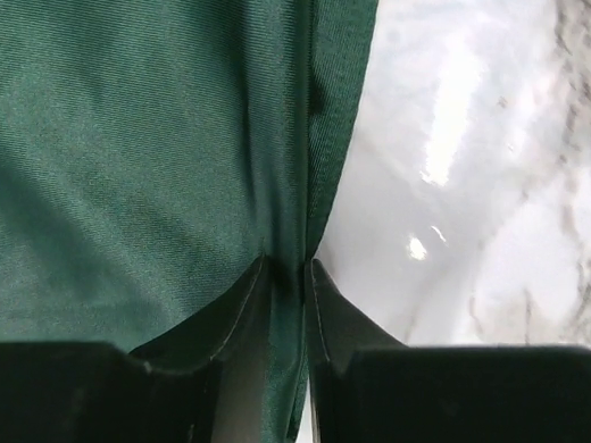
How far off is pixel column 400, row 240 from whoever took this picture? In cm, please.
The depth is 15 centimetres.

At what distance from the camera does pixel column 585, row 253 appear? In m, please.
Approximately 0.14 metres.

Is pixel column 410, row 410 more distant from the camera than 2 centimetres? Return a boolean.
True

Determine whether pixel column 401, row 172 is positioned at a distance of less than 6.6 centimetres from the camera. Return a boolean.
False

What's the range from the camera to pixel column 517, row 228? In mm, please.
I'd say 142 millimetres.

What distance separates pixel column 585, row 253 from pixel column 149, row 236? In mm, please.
About 144 millimetres apart.

